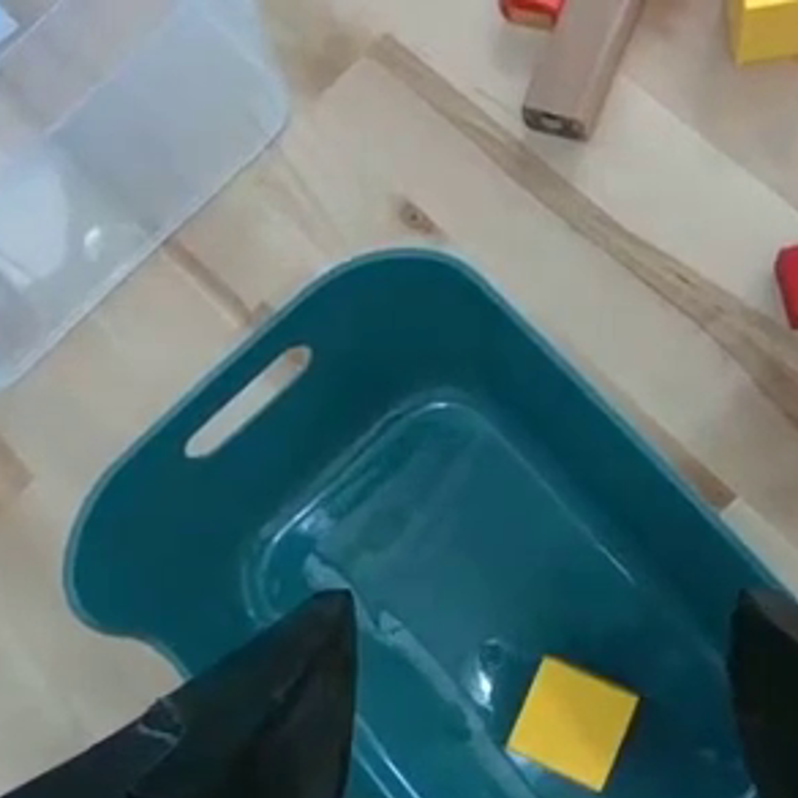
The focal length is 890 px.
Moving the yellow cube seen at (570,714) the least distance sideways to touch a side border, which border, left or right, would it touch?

right

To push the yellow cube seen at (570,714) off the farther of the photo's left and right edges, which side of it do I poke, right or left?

right

